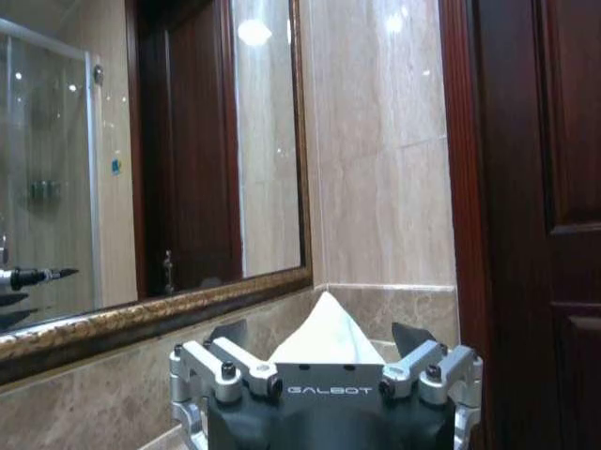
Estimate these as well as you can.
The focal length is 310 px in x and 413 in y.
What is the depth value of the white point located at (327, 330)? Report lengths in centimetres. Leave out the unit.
56.4
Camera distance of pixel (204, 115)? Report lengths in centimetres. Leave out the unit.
137.4
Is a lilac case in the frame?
no
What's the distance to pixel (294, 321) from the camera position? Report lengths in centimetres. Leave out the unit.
77.4
